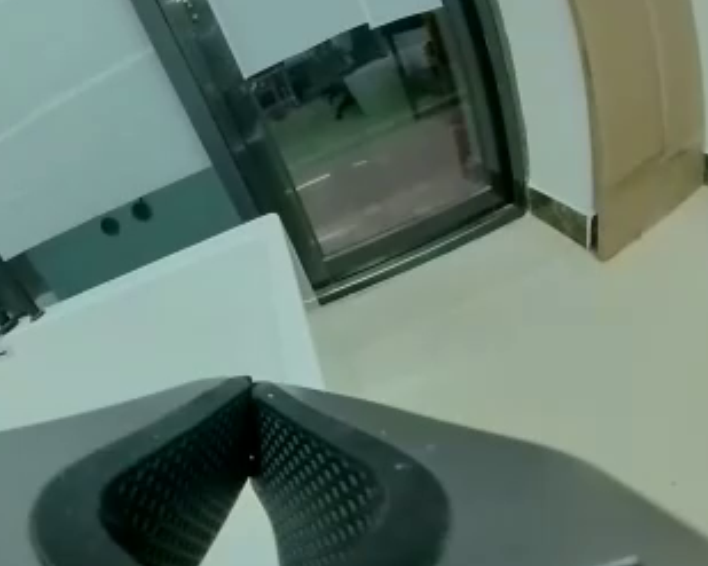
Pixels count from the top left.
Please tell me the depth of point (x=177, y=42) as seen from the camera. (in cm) about 67.3 centimetres
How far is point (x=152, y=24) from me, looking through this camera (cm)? about 62.7 centimetres
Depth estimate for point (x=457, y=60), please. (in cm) about 95.6 centimetres
